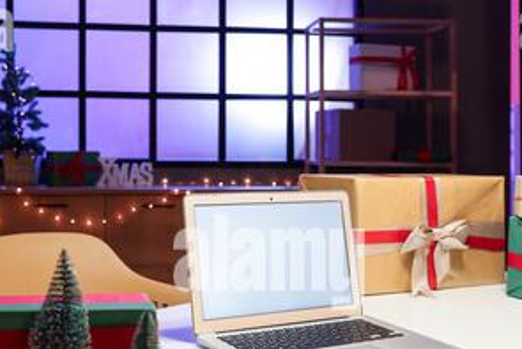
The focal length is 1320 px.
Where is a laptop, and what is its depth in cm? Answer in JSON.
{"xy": [287, 287], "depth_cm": 210.8}
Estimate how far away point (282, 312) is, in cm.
208.6
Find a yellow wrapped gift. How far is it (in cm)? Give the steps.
Position in the image: (423, 229)
Opposite edges: (299, 185), (505, 245)
Size in pixels = sqrt((505 - 299)^2 + (245 - 185)^2) = 215 px
Physical size ≈ 40.2 cm
Depth = focal length * physical size / size in pixels = 1320 * 40.2 / 215 = 246.8 cm
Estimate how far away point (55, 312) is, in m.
1.470
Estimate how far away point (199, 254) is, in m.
2.037
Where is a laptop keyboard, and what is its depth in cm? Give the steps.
Position in the image: (307, 337)
Opposite edges: (220, 339), (400, 333)
Size in pixels = sqrt((400 - 220)^2 + (339 - 333)^2) = 180 px
Physical size ≈ 27.5 cm
Depth = focal length * physical size / size in pixels = 1320 * 27.5 / 180 = 201.7 cm
